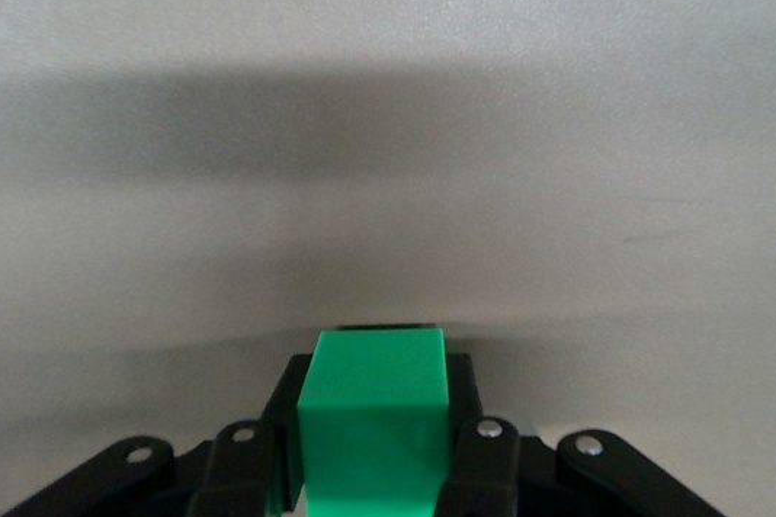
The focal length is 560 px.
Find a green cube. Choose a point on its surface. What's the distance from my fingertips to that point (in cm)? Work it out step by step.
Where the fingertips would meet: pixel (380, 384), depth: about 16.4 cm
Green cube: pixel (374, 405), depth: about 12.3 cm
Ahead = object depth - fingertip depth = 12.3 - 16.4 = -4.1 cm
Right of the fingertips: about 0.1 cm
Down from the fingertips: about -1.0 cm
Total distance = sqrt(ahead^2 + right^2 + down^2) = sqrt((-4.1)^2 + 0.1^2 + (-1.0)^2) = 4.2 cm
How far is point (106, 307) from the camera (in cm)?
16.0
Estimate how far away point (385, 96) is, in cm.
14.5
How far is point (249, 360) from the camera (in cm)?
16.4
